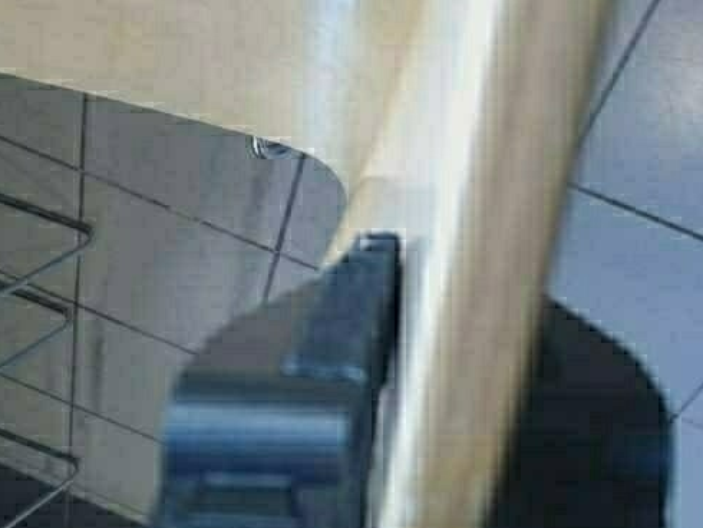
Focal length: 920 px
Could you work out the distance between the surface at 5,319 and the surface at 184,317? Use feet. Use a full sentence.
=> The real-world distance between the surface at 5,319 and the surface at 184,317 is approximately 1.0 feet.
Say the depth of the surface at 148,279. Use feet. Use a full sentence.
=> The distance between the lens and the surface at 148,279 is 4.2 feet.
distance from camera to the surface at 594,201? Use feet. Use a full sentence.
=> From the viewpoint of this photo, the surface at 594,201 is 3.3 feet away.
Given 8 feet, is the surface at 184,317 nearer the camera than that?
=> yes
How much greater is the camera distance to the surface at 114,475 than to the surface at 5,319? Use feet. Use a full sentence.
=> Taking the surface at 5,319 as the reference, the surface at 114,475 is farther away by 0.8 feet.
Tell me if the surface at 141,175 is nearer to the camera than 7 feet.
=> yes
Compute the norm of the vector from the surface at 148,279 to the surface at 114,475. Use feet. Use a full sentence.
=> The 3D distance between the surface at 148,279 and the surface at 114,475 comes to 1.7 feet.
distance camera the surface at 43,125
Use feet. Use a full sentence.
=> The surface at 43,125 appears at a camera distance of 3.7 feet.
